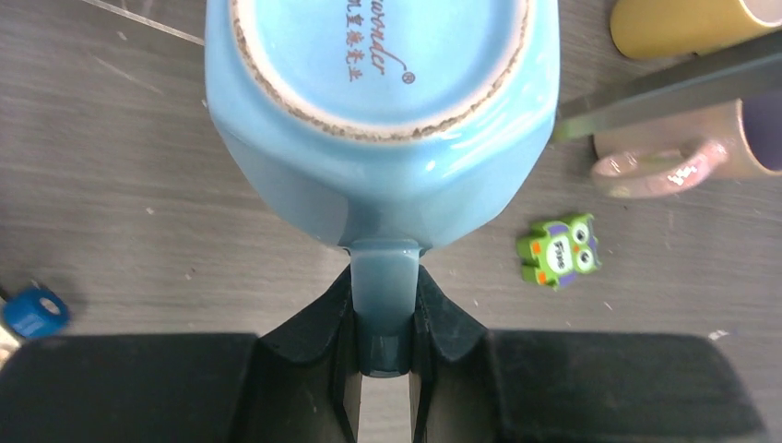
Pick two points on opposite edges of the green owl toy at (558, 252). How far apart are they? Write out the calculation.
Real size ≈ 5.6 cm
Endpoints: (553, 220), (564, 287)
Size in pixels = √((564 − 553)² + (287 − 220)²) = 68 px
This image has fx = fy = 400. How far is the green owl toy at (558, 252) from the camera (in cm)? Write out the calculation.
Depth = focal length × real size / size in pixels = 400 × 5.6 / 68 = 32.9 cm
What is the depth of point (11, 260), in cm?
21.5
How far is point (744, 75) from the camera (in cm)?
12.0
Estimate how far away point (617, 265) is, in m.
0.37
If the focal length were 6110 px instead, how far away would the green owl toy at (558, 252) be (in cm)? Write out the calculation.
Depth = focal length × real size / size in pixels = 6110 × 5.6 / 68 = 503.2 cm
